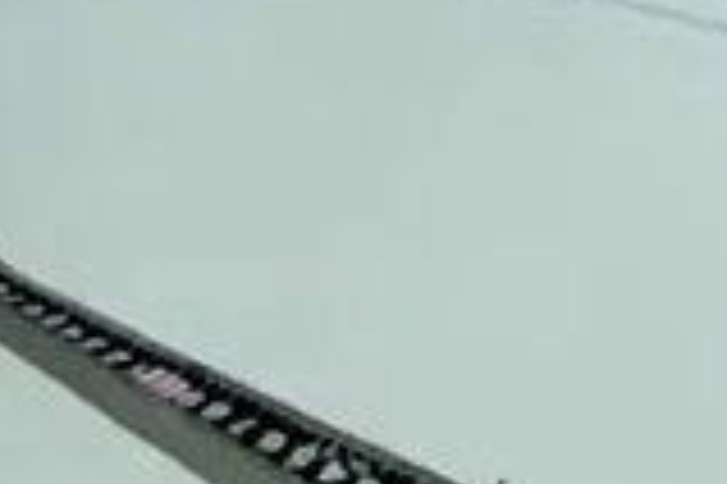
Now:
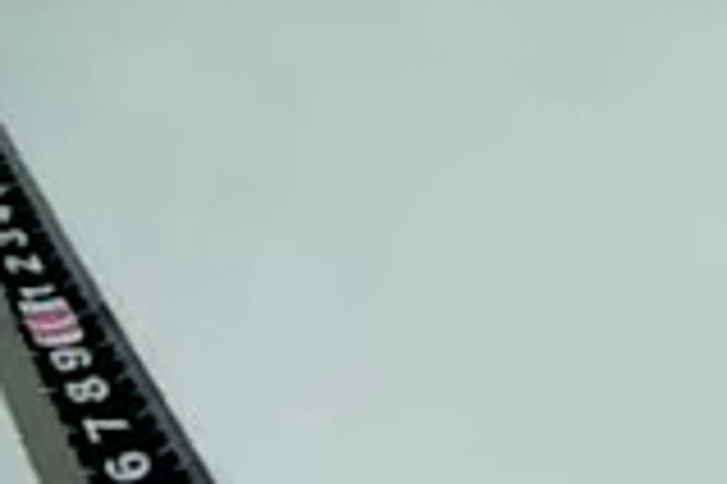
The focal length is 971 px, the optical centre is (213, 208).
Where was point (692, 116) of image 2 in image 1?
[500, 133]
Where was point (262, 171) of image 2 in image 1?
[238, 247]
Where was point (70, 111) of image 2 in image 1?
[75, 247]
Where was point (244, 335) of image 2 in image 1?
[287, 343]
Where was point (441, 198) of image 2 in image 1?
[365, 229]
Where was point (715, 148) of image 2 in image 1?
[524, 148]
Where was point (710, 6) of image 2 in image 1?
[481, 59]
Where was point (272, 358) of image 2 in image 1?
[312, 350]
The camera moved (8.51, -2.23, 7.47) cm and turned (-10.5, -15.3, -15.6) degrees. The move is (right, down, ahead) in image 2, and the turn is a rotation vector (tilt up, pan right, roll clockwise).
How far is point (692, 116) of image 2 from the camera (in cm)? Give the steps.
Same point in image 1: (500, 133)
Lens distortion: too large to triangulate
Depth ≈ 24.2 cm
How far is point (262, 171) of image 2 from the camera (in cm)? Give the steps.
Same point in image 1: (238, 247)
Lens distortion: small
With the camera's turn undone = (238, 247) rotated by (10.5, 15.3, 15.6) degrees = (517, 109)
Shift in x = 517 - 262 = 255 px
Pixels from centre = 517 - 213 = 304 px
Depth = (focal length × move right - pixels from centre × move ahead) / shift = (971 × 8.51 - 304 × 7.47) / 255 = (8263.21 - 2270.88) / 255 = 5992.33 / 255 = 23.5 cm
